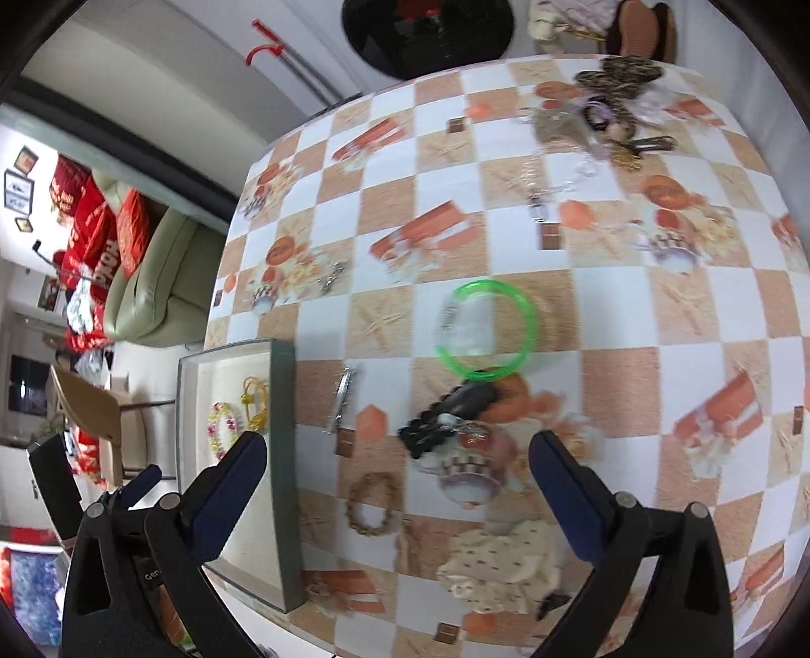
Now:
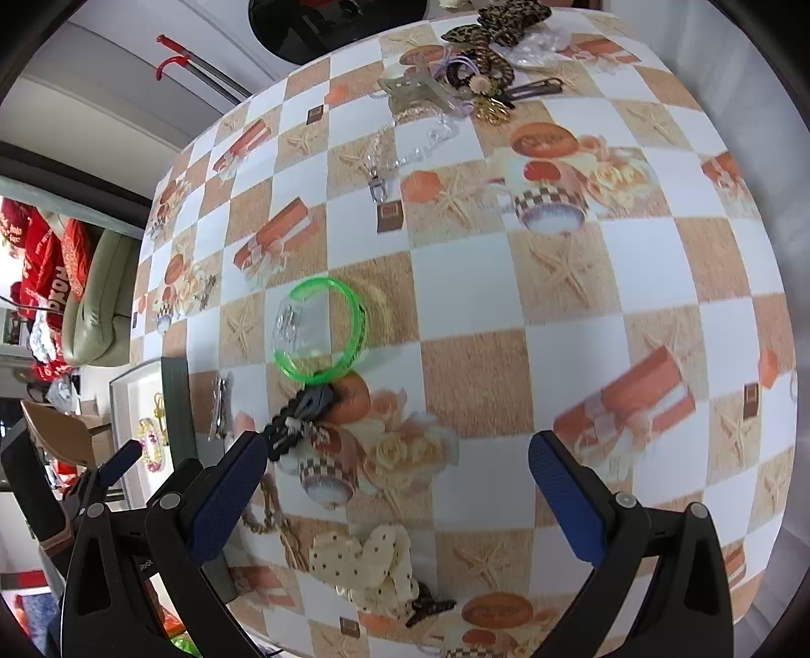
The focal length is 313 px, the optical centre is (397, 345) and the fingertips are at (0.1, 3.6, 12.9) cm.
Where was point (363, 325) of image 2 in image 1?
[535, 330]
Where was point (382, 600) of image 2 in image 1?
[530, 592]
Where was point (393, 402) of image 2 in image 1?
[552, 403]
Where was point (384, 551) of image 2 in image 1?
[537, 544]
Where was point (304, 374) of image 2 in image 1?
[468, 372]
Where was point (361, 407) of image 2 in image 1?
[519, 407]
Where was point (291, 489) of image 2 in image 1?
[424, 488]
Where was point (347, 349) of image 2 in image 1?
[520, 351]
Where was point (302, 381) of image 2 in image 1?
[464, 378]
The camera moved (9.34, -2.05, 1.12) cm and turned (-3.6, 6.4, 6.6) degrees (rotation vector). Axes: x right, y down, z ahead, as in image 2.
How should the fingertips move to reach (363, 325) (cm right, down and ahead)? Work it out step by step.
Match in image 1: (535, 330)
Lens distortion: small
Without the rotation = (535, 330) rotated by (3.6, -6.4, -6.6) degrees = (492, 298)
Disparity in x = 492 - 363 = 129 px
Pixels from centre = 492 - 397 = 95 px
Depth = (focal length * move right - pixels from centre * move ahead) / disparity = (313 * 9.34 - 95 * 1.12) / 129 = (2923.42 - 106.4) / 129 = 2817.02 / 129 = 21.8 cm
Right of the camera = (x - centre x) * depth / focal length = (363 - 397) * 21.8 / 313 = -2.4 cm
Down from the camera = (y - centre y) * depth / focal length = (325 - 345) * 21.8 / 313 = -1.4 cm
Offset = (right, down, depth) - fingertips = (-2.4, -1.4, 21.8) - (0.1, 3.6, 12.9) = (-2.5, -5.0, 8.9) cm
Between the fingers? no
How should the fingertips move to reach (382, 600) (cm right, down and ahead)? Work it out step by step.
Match in image 1: (530, 592)
Lens distortion: too large to triangulate
Estimated depth ≈ 14.7 cm
Right of the camera ≈ -0.9 cm
Down from the camera ≈ 16.0 cm
Offset = (right, down, depth) - fingertips = (-0.9, 16.0, 14.7) - (0.1, 3.6, 12.9) = (-1.0, 12.4, 1.8) cm
Between the fingers? no
